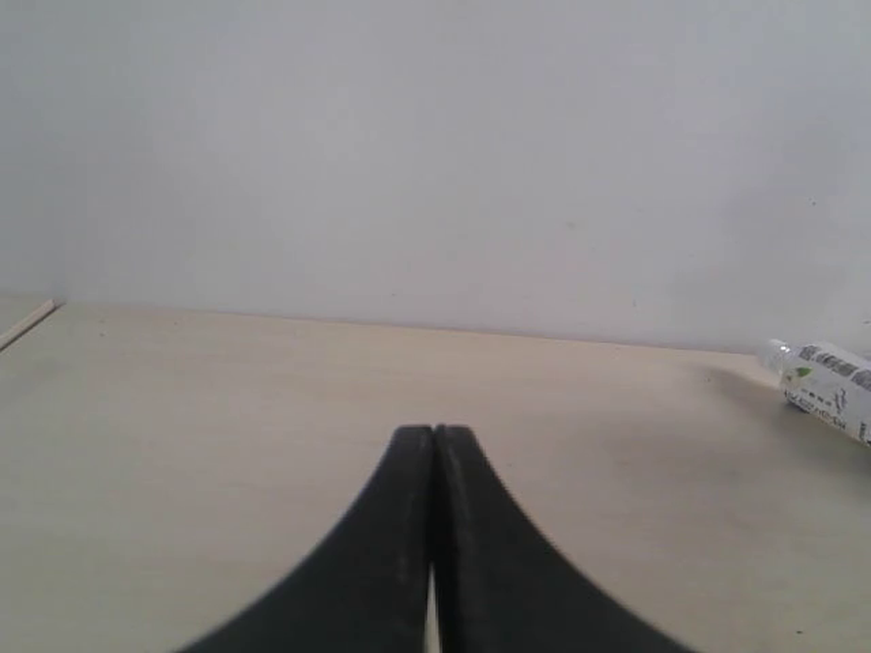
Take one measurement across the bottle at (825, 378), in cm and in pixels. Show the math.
Real size ≈ 6.1 cm
Edges: (807, 412), (842, 350)
Apparent size = √((842 − 807)² + (412 − 350)²) = 71 px
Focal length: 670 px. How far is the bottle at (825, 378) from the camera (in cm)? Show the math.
Distance from the camera = focal length × real size / apparent size = 670 × 6.1 / 71 = 57.6 cm
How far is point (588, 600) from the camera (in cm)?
6.8
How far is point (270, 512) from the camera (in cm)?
44.6
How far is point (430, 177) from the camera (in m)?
0.646
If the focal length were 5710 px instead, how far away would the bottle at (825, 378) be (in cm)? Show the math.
Distance from the camera = focal length × real size / apparent size = 5710 × 6.1 / 71 = 490.6 cm
